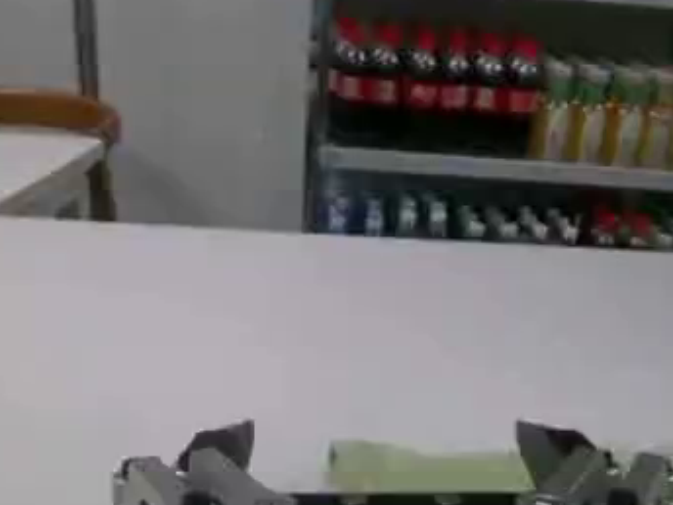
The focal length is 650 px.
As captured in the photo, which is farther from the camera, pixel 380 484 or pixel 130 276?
pixel 130 276

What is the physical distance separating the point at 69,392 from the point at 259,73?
1581mm

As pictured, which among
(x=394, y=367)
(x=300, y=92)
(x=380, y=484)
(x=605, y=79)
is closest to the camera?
(x=380, y=484)

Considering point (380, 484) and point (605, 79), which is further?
point (605, 79)

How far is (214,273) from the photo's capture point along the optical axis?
1.729 ft

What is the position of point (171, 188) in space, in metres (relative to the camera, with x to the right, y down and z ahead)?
(-0.497, -0.190, 1.963)

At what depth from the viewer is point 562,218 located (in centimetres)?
147.7

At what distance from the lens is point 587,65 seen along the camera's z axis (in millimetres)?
1358

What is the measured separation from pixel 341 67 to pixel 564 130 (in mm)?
478

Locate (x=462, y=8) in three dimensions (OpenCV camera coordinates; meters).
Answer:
(0.304, -0.584, 1.564)

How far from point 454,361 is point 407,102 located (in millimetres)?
972

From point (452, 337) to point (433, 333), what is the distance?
0.046ft

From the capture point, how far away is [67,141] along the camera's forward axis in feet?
3.110

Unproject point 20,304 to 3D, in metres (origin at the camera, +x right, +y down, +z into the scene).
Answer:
(-0.221, 0.036, 0.454)

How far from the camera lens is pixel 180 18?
5.874 feet

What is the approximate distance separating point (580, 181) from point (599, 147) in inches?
3.60

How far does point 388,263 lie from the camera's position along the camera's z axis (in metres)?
0.569

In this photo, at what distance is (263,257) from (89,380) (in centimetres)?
22.3

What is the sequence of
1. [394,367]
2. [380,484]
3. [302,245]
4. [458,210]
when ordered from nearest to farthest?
[380,484]
[394,367]
[302,245]
[458,210]

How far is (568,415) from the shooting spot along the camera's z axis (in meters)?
0.363

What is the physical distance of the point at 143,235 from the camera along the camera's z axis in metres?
0.598

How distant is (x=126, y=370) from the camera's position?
38.0 centimetres

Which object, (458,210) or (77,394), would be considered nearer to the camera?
(77,394)
